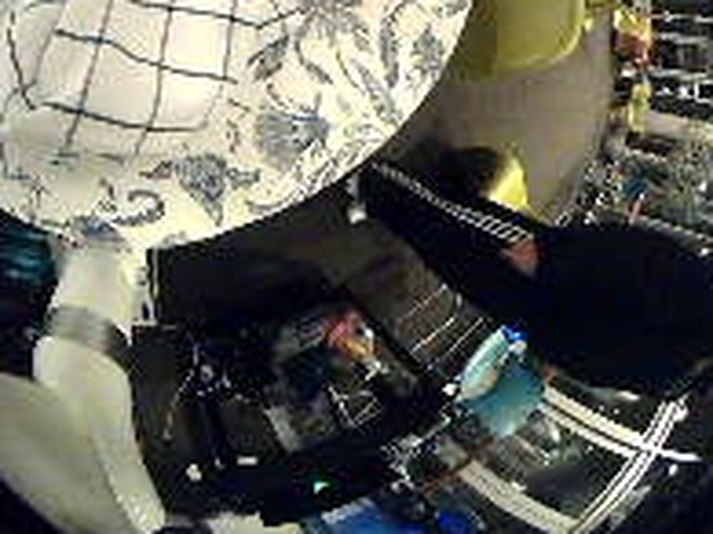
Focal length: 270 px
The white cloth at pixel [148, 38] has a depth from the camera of 0.13 metres.
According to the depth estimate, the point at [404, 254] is 1.83 metres from the camera.
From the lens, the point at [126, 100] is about 0.13 metres away.
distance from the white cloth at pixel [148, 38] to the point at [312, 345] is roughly 1.33 metres
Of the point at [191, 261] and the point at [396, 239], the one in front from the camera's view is the point at [191, 261].
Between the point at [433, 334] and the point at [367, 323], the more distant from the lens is the point at [433, 334].
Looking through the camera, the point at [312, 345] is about 1.35 metres away.
